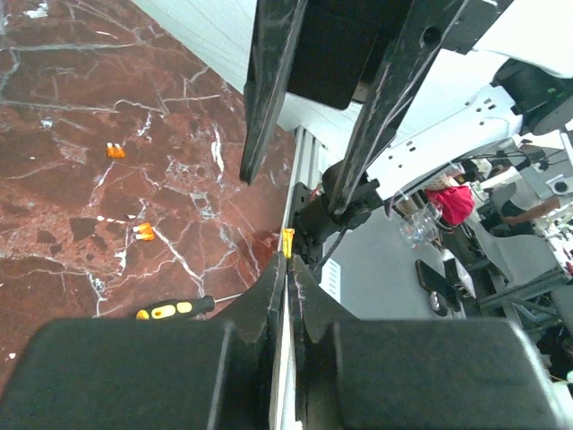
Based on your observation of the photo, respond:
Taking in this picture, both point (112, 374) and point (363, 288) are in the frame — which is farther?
point (363, 288)

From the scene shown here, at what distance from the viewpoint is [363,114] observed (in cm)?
14.4

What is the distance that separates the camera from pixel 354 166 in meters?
0.143

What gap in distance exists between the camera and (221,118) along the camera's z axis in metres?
0.586

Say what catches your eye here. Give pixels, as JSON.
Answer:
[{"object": "small yellow fuse", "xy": [287, 242]}]

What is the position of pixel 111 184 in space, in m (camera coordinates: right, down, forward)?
(-0.190, -0.034, 0.376)

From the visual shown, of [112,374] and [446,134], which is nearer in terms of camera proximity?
[112,374]

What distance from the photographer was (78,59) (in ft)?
1.438

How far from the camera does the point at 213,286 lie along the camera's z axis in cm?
39.6

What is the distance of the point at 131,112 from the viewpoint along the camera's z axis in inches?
17.77

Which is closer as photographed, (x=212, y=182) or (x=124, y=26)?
(x=212, y=182)

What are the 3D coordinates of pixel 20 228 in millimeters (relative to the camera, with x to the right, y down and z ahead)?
(-226, 11, 293)

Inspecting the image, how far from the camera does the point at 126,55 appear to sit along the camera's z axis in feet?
1.662

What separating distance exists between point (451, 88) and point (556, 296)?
2.366m

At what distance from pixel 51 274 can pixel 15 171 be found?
4.13 inches

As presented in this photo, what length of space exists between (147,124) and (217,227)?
0.165 metres

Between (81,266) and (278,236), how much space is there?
0.274 m

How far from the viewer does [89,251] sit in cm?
32.2
